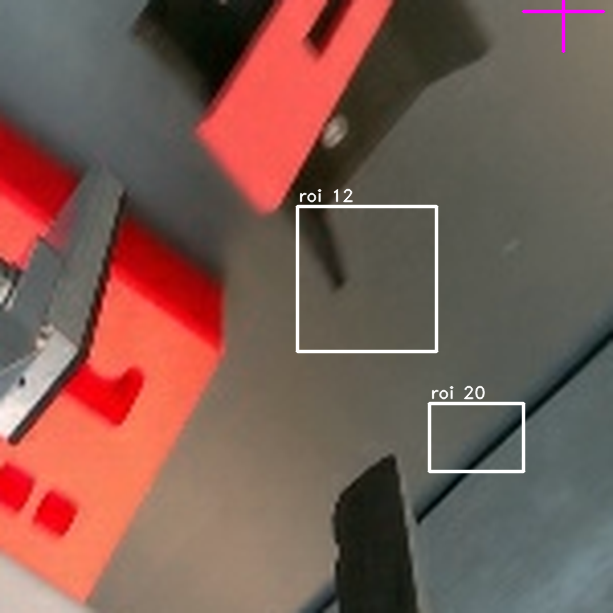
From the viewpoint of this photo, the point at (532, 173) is thirty-five centimetres away.
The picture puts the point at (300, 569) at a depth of forty-three centimetres.
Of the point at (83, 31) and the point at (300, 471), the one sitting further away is the point at (300, 471).
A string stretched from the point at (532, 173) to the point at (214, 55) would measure eighteen centimetres.
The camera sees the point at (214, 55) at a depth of thirty centimetres.
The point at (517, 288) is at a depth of thirty-eight centimetres.
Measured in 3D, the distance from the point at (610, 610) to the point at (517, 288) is fifteen centimetres.
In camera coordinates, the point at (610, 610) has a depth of thirty-eight centimetres.
